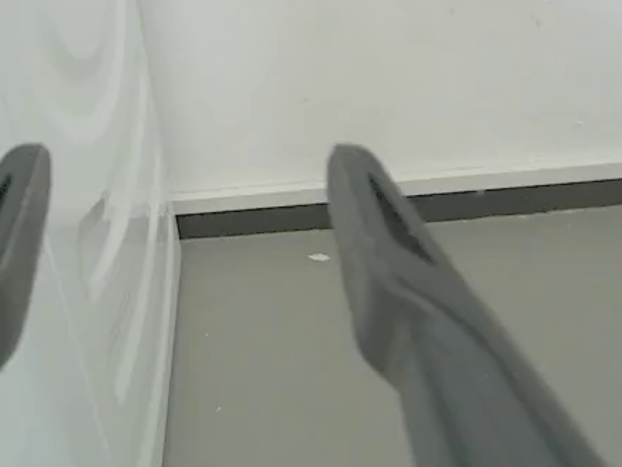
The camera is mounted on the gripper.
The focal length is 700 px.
Question: Looking at this photo, what's the depth of pixel column 611, row 191 in inches? Round it.
Answer: about 37 inches

Question: What depth does the camera see pixel column 285, row 382 at in inches? Round it.
Answer: about 30 inches

Question: Is it the case that pixel column 282, row 120 is closer to the camera than pixel column 50, row 389? (Y/N)
Answer: N

Question: What distance is pixel column 323, row 6 from the camera at in inches? Round it.
Answer: about 30 inches

Question: Depth reading at pixel column 208, row 397 in inches? Round it.
Answer: about 29 inches

